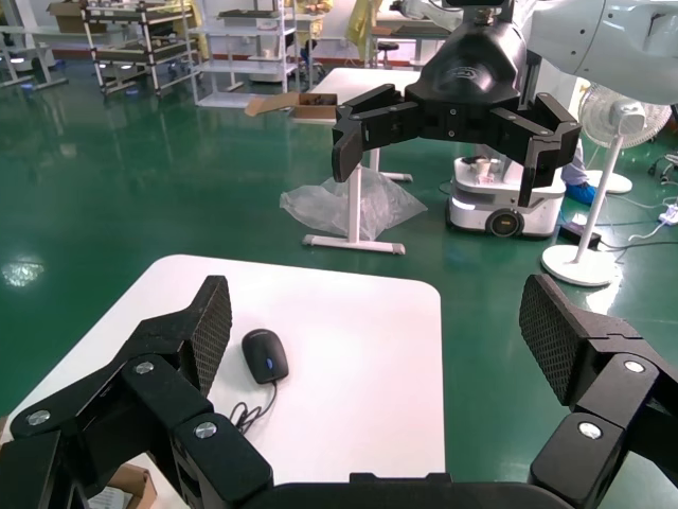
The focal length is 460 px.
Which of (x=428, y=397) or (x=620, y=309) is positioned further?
(x=620, y=309)

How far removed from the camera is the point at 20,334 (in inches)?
65.18

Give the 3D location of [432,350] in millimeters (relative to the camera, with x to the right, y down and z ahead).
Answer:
(150, 153, 730)

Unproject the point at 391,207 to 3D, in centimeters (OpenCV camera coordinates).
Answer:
(25.0, -22.3, 218.6)

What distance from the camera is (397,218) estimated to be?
7.256 feet

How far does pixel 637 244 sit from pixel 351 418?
6.323ft

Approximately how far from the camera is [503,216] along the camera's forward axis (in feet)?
6.55

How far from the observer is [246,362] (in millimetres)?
672

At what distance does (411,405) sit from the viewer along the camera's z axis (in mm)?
636

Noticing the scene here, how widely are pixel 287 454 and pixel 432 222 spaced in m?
1.77

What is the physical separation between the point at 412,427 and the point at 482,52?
1.569 feet

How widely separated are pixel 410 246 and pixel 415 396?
140.5 centimetres

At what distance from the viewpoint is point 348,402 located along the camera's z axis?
641 mm

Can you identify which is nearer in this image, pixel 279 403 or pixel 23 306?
pixel 279 403

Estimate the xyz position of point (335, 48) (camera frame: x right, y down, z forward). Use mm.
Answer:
(-27, -1633, 3663)

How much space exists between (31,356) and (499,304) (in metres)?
1.65

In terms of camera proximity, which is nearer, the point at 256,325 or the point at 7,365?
the point at 256,325

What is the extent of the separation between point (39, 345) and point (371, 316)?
1381 millimetres

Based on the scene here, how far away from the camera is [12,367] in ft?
5.00

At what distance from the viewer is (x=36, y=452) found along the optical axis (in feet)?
0.28

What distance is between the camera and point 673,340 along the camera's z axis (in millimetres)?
1496
